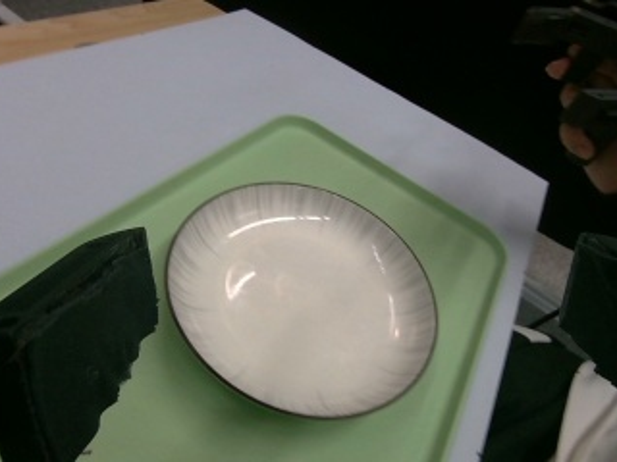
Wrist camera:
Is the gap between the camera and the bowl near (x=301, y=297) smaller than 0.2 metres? no
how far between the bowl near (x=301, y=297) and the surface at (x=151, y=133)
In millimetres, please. ~210 millimetres
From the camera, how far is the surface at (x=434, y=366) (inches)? ~11.7 inches
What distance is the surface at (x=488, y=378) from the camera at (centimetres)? ~30.6 centimetres
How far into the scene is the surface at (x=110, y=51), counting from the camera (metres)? ~0.454 metres
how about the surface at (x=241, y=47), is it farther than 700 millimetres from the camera no
